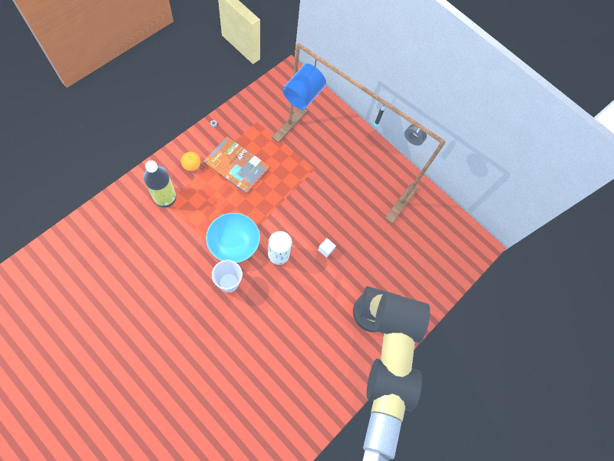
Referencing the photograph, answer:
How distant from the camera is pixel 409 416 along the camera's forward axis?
2203 millimetres

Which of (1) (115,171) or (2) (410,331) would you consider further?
(1) (115,171)

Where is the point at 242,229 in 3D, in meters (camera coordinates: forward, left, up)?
(1.470, 0.199, 0.004)

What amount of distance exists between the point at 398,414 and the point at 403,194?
0.770m

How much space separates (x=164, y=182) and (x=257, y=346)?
535 mm

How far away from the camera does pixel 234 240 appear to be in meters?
1.461

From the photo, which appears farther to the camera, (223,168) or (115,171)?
(115,171)

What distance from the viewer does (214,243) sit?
143.8 cm

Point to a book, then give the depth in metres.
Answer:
(236, 164), 1.545 metres

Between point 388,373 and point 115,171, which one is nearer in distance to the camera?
point 388,373

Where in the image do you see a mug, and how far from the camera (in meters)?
(304, 86), 1.284 meters

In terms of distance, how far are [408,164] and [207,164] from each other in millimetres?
668

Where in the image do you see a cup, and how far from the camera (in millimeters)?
(227, 276), 1421 millimeters

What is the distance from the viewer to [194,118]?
2652 millimetres

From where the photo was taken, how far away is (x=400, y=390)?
0.998 metres

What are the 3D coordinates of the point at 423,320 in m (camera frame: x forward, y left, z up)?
(1.000, -0.243, -0.189)

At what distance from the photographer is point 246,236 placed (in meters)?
1.467

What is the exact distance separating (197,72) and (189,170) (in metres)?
1.463

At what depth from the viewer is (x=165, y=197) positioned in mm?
1419

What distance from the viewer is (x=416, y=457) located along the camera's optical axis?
2.143 m
